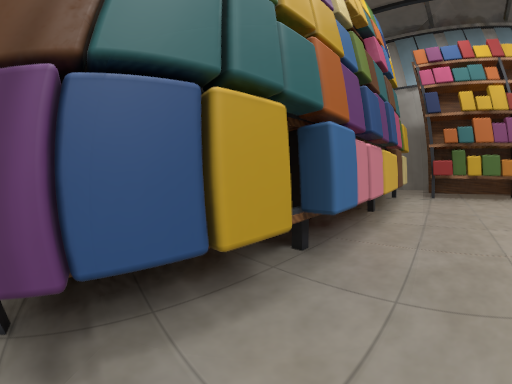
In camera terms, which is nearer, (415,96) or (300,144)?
(300,144)

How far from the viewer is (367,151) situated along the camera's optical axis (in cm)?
132.1

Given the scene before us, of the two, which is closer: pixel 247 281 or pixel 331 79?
pixel 247 281

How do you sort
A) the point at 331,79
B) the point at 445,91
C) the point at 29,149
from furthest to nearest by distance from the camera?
the point at 445,91
the point at 331,79
the point at 29,149

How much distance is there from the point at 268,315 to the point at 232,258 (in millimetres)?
560

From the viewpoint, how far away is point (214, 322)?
0.58 m

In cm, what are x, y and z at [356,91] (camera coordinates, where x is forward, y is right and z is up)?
(131.7, 73.5, 73.5)

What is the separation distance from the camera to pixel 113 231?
378 millimetres

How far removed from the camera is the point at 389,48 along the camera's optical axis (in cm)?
381.6

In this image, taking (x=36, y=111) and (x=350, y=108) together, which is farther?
(x=350, y=108)

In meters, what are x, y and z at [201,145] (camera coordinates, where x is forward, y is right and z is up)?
(0.532, -0.142, 0.121)

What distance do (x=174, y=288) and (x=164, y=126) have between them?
0.67 metres

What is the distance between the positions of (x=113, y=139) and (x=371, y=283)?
97.5 centimetres

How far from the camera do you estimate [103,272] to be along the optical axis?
0.36 m

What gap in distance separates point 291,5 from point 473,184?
3870 mm

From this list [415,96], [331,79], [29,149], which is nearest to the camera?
[29,149]

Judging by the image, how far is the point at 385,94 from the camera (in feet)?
6.62

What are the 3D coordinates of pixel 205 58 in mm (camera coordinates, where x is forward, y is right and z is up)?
(497, -139, 369)

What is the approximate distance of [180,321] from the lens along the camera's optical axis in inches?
22.50

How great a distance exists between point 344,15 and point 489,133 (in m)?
2.81

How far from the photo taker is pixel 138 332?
484 millimetres

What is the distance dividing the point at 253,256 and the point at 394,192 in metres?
3.04

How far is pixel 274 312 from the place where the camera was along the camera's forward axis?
0.63 metres
